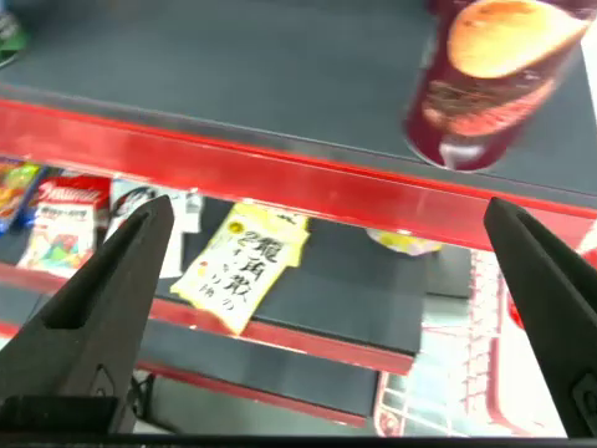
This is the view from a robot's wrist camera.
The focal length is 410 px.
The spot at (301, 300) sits 64.2 cm from the camera.
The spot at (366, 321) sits 62.9 cm from the camera.
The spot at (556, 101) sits 26.6 cm from the camera.
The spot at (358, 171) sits 24.3 cm from the camera.
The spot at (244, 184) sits 26.2 cm from the camera.
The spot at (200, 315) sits 63.7 cm from the camera.
